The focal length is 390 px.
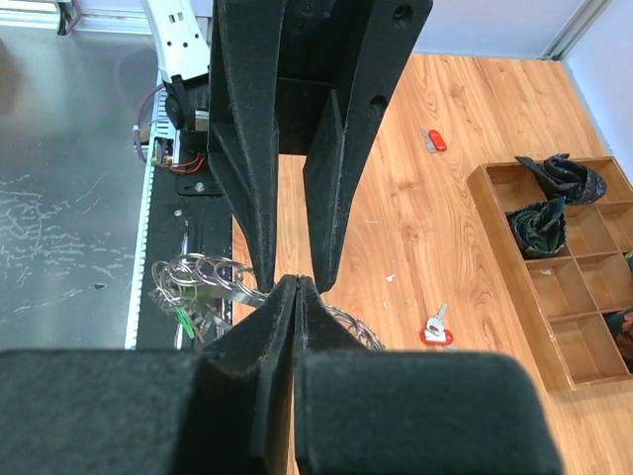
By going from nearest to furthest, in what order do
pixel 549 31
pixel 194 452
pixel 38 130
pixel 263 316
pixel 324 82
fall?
pixel 194 452 → pixel 263 316 → pixel 324 82 → pixel 38 130 → pixel 549 31

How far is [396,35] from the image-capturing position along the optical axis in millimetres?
137

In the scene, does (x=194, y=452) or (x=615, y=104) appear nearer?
(x=194, y=452)

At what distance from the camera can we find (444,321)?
1.788 feet

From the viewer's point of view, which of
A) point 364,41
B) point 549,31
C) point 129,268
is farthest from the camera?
point 549,31

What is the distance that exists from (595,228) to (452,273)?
0.26 metres

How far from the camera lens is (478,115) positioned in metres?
0.73

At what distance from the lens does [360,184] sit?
62.8cm

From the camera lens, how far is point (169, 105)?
0.49 m

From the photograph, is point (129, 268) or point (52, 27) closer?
point (129, 268)

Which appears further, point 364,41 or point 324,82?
point 324,82

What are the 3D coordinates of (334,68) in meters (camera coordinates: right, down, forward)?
(0.009, -0.069, 0.160)

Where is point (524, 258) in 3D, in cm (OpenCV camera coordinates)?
(31.1, 3.5, 56.3)

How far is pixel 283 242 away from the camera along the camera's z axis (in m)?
0.56

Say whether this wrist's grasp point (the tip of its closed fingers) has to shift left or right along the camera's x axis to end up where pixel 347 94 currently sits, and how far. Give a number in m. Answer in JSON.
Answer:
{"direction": "right", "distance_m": 0.020}

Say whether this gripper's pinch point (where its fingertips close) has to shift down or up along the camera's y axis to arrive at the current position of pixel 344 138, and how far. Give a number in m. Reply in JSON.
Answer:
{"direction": "up", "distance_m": 0.058}

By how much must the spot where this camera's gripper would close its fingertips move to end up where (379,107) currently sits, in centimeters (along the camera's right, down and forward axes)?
(3.3, -7.0, 0.4)

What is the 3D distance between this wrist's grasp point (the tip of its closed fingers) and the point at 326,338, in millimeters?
64

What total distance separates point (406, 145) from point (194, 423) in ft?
2.26

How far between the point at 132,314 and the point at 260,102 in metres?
0.44

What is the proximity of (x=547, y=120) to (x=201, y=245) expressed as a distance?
2.292 feet

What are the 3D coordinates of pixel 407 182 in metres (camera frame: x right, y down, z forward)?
(0.158, -0.088, 0.642)

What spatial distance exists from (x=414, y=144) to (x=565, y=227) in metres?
0.27

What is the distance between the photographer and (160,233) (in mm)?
543

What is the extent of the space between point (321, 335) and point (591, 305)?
0.60 m

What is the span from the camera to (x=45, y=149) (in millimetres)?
578

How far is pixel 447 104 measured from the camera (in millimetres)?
734
